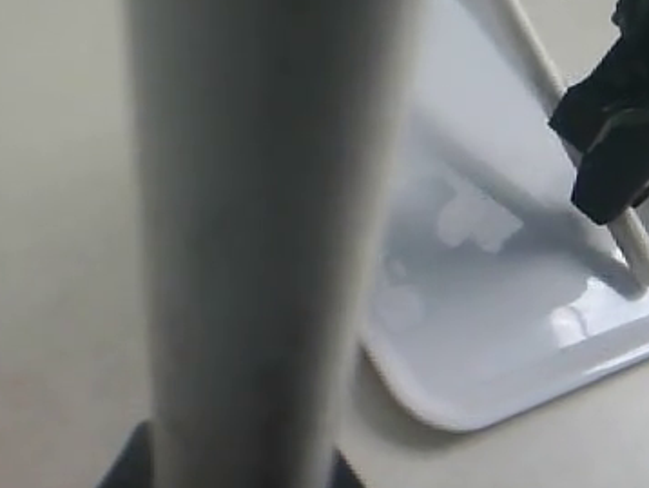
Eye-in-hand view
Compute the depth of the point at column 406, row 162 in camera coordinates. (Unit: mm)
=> 483 millimeters.
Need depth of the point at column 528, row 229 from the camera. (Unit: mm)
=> 477 millimeters.
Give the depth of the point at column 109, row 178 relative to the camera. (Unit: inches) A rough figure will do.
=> 17 inches.
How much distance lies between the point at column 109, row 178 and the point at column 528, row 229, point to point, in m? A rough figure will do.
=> 0.22 meters.
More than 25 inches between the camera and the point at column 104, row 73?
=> No.
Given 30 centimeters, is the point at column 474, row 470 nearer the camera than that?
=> No.
